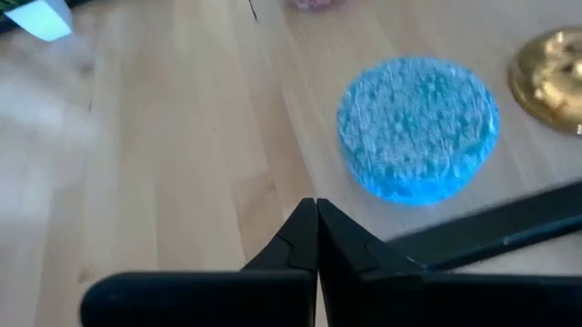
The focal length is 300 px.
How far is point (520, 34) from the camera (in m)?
0.170
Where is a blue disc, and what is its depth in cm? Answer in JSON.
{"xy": [419, 112], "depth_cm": 11.8}
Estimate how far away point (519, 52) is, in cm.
16.3
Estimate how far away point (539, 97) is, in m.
0.144
